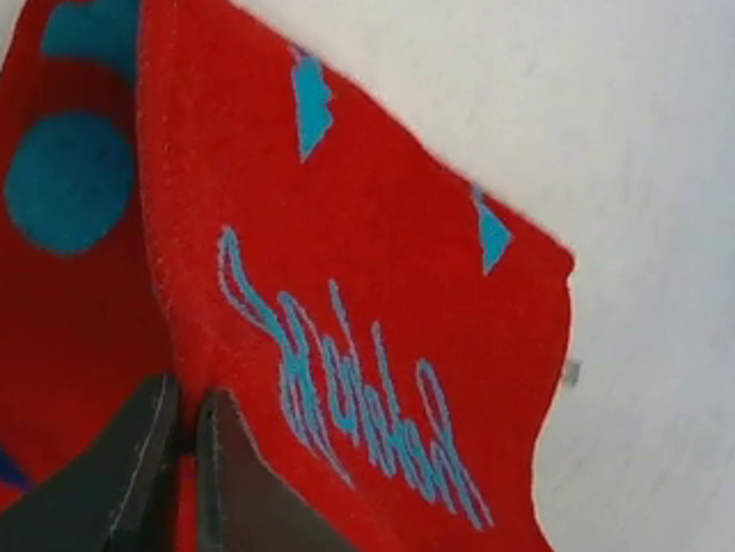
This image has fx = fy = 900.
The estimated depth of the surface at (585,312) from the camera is 0.46 meters.
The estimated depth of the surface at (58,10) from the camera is 0.25 meters.
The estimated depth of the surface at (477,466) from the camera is 0.41 meters.
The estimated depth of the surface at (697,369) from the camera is 0.53 meters.
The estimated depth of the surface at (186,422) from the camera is 0.13 meters.
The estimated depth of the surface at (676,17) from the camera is 0.45 meters.
